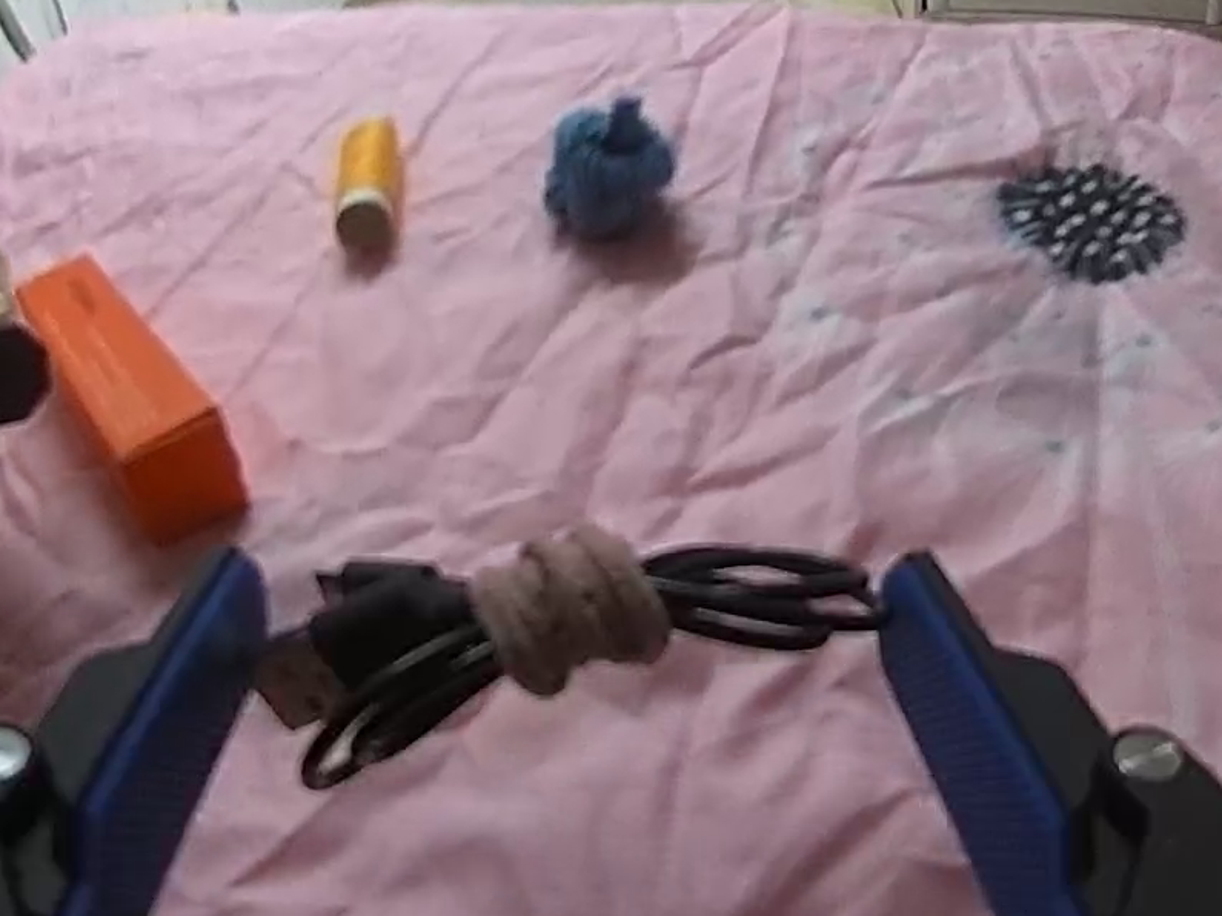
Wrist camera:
Question: gripper aperture needed for the blue yarn ball @ 609,175 (cm)? Round it. Return JSON.
Answer: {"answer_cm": 3}

Question: Compute the depth of the blue yarn ball @ 609,175 in camera coordinates. Give it in cm. Round it. Return JSON.
Answer: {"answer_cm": 23}

